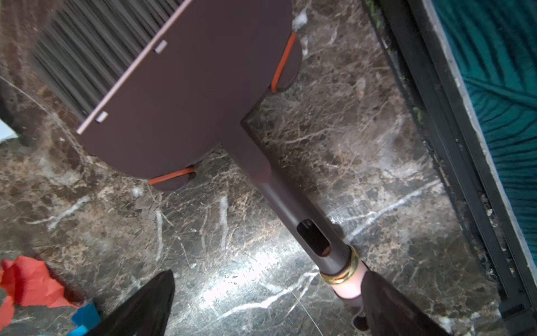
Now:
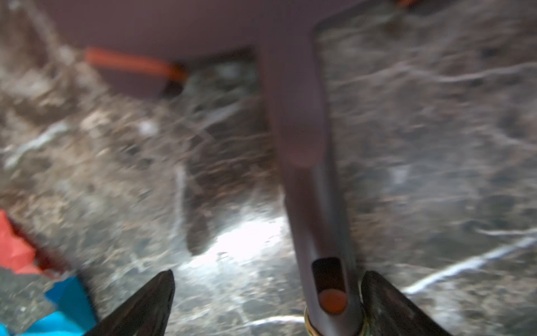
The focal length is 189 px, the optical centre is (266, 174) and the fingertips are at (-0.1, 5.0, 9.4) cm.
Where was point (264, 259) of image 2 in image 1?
[220, 262]
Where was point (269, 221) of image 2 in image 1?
[218, 236]
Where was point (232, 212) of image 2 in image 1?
[194, 234]
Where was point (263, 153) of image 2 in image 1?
[205, 194]
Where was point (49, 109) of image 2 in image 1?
[78, 190]
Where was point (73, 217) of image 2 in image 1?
[91, 257]
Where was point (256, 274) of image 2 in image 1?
[218, 274]
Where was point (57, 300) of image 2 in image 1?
[80, 321]
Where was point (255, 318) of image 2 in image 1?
[224, 311]
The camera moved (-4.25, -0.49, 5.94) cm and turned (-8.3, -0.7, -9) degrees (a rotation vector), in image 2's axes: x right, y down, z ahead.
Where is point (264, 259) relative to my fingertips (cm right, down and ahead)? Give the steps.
Match in image 1: (220, 262)
Lens distortion: small
With the camera's turn undone = (220, 262) rotated by (8.3, 0.7, 9) degrees = (214, 223)
Parallax in x = 214 − 264 = -50 px
Pixels from centre = 214 − 266 = -52 px
Depth = (focal length × move right − pixels from centre × move ahead) ÷ parallax = (189 × (-4.25) − (-52) × 5.94) ÷ (-50) = (-803.25 − (-308.88)) ÷ (-50) = -494.37 ÷ (-50) = 9.9 cm
Right of the camera ≈ -0.1 cm
Down from the camera ≈ 4.2 cm
From the fingertips = (right, down, depth) − fingertips = (-0.1, 4.2, 9.9) − (-0.1, 5.0, 9.4) = (0.0, -0.8, 0.5) cm
Would the fingertips close on that exact spot? maybe
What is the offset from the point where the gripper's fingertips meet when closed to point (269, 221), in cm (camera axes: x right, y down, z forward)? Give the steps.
Match in image 1: (218, 236)
Lens distortion: small
With the camera's turn undone = (218, 236) rotated by (8.3, 0.7, 9) degrees = (215, 199)
Parallax in x = 215 − 269 = -54 px
Pixels from centre = 215 − 266 = -51 px
Depth = (focal length × move right − pixels from centre × move ahead) ÷ parallax = (189 × (-4.25) − (-51) × 5.94) ÷ (-54) = (-803.25 − (-302.94)) ÷ (-54) = -500.31 ÷ (-54) = 9.3 cm
Right of the camera = (x − centre x) × depth ÷ focal length = (269 − 266) × 9.3 ÷ 189 = 0.1 cm
Down from the camera = (y − centre y) × depth ÷ focal length = (221 − 174) × 9.3 ÷ 189 = 2.3 cm
From the fingertips = (right, down, depth) − fingertips = (0.1, 2.3, 9.3) − (-0.1, 5.0, 9.4) = (0.2, -2.7, -0.1) cm
Would the fingertips close on that exact spot? no
